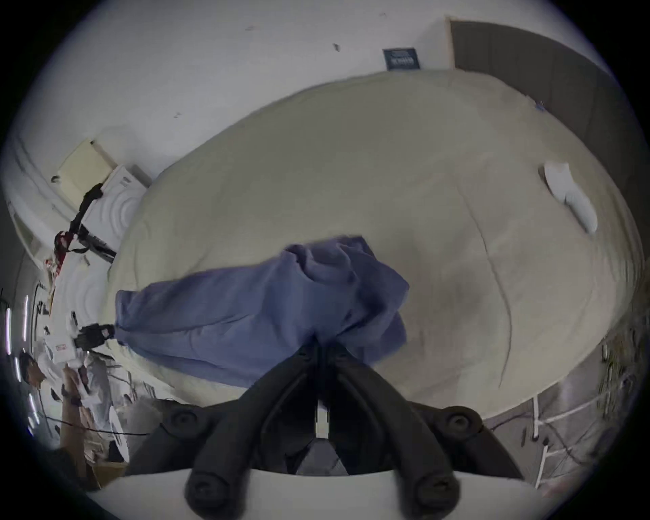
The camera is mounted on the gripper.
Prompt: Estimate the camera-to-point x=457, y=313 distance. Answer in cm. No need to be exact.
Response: Approximately 14 centimetres

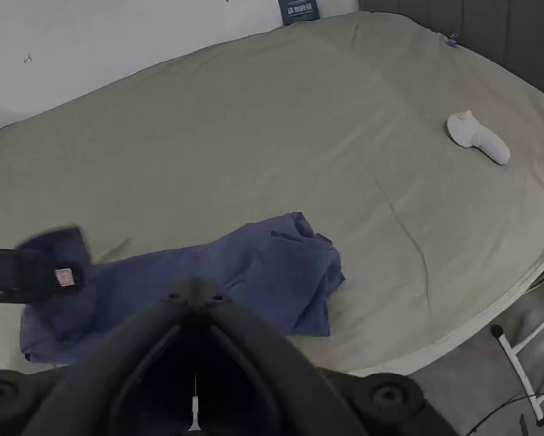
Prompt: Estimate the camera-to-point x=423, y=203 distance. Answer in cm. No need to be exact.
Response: Approximately 38 centimetres

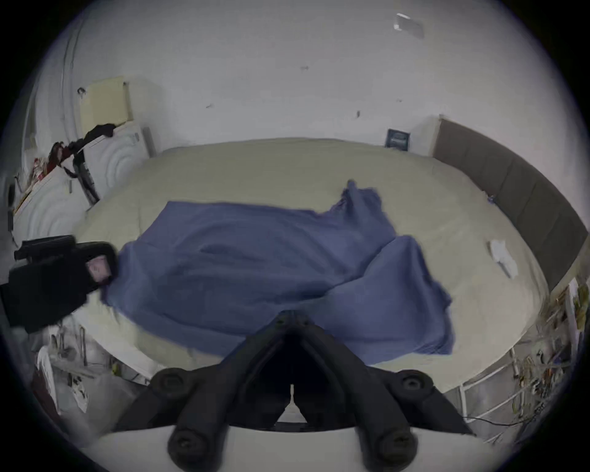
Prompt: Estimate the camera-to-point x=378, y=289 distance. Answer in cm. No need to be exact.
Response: Approximately 21 centimetres

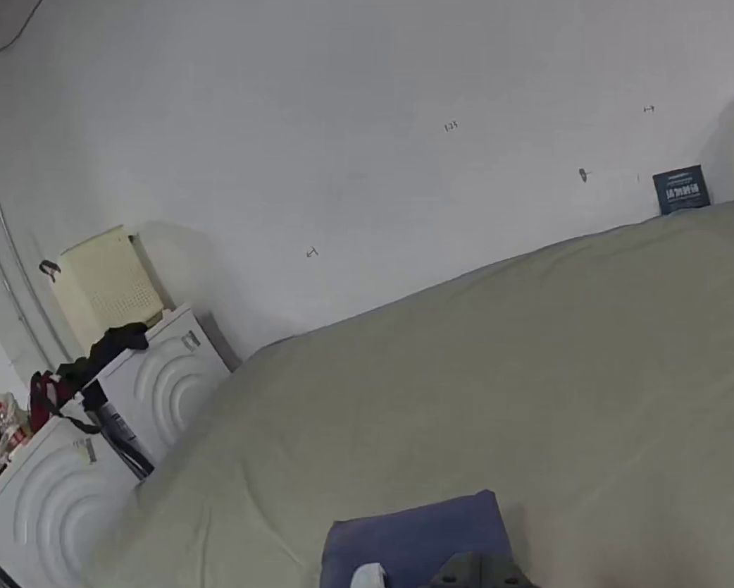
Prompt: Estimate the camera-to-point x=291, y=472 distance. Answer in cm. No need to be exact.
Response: Approximately 66 centimetres

